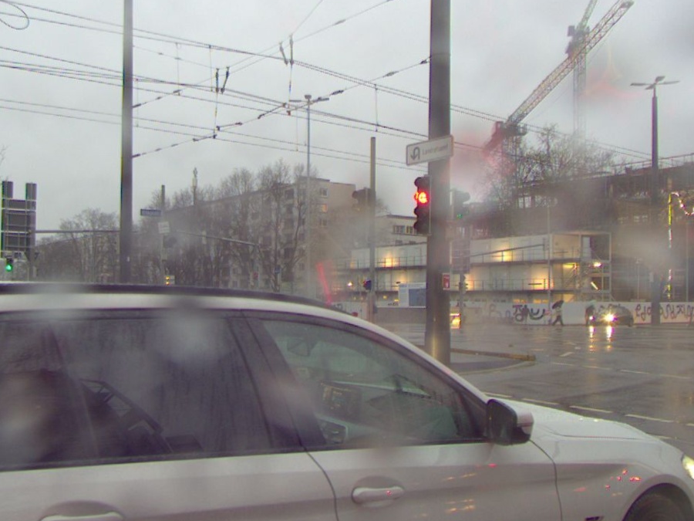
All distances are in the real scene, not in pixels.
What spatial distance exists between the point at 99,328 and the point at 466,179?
13574mm

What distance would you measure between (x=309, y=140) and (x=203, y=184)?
8433 mm

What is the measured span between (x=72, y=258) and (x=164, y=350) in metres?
0.41

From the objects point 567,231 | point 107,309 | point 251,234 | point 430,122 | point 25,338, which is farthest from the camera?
point 567,231

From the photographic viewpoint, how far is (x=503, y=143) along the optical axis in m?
15.2

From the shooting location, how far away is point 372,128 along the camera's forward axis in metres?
15.6

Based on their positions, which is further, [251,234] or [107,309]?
[251,234]

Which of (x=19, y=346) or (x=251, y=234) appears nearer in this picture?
(x=19, y=346)

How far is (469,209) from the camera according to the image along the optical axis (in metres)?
15.3

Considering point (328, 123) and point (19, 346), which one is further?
point (328, 123)

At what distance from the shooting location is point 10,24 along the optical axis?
1.81m

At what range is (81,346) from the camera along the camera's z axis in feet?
6.96

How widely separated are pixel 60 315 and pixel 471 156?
1358cm

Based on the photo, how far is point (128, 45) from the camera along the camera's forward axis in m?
1.91

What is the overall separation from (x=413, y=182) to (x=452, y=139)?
111 centimetres

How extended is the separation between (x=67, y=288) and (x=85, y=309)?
91 mm

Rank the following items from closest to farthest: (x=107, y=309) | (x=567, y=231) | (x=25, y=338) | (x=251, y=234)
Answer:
1. (x=25, y=338)
2. (x=107, y=309)
3. (x=251, y=234)
4. (x=567, y=231)

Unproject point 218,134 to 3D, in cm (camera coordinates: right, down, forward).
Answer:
(-391, -370, 2306)

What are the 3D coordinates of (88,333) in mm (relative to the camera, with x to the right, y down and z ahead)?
(-743, 202, 2100)

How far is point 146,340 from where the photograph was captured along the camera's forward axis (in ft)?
7.39

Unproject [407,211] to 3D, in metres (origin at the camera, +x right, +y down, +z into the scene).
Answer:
(1.16, -0.92, 15.67)

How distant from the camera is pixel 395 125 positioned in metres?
15.6

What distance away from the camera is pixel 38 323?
6.68 feet
